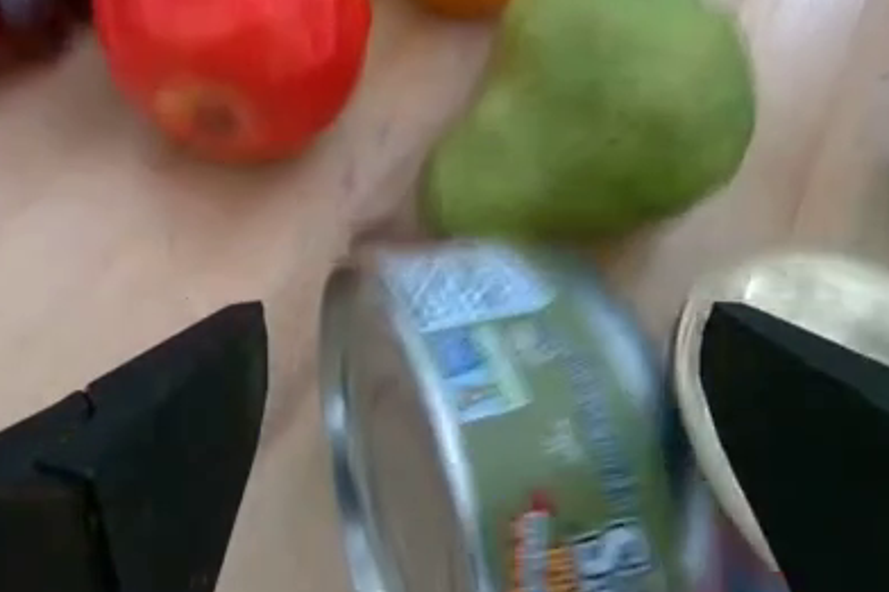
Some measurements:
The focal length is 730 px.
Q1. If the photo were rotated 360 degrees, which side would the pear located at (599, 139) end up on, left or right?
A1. Right.

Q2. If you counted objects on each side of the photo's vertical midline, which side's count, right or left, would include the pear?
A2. Right.

